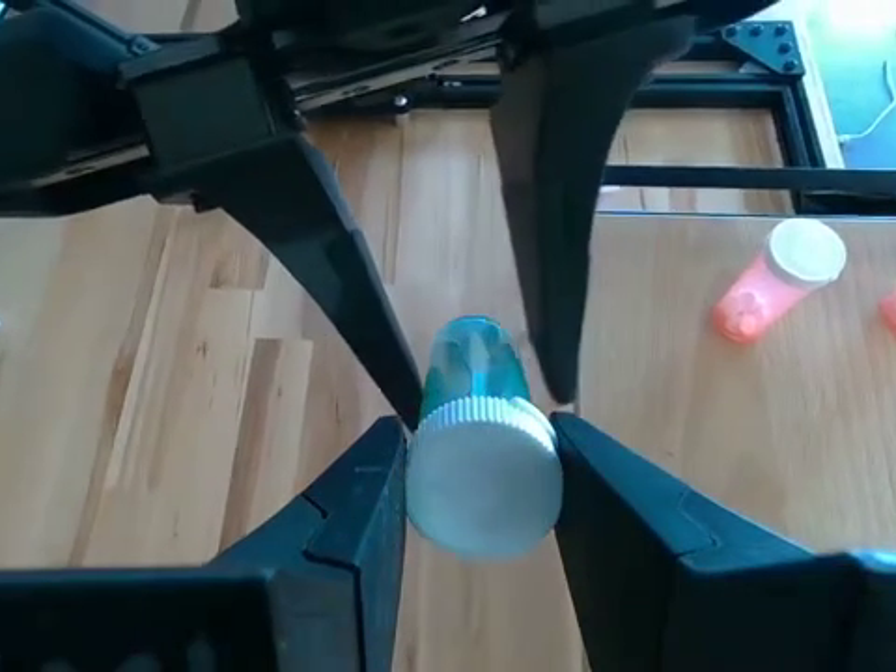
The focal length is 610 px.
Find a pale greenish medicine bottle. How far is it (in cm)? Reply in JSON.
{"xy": [482, 460], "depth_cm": 9.4}
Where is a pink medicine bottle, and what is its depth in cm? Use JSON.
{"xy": [798, 264], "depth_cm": 21.7}
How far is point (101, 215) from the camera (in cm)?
49.9
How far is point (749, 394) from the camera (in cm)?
26.4
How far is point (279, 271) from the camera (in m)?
0.468
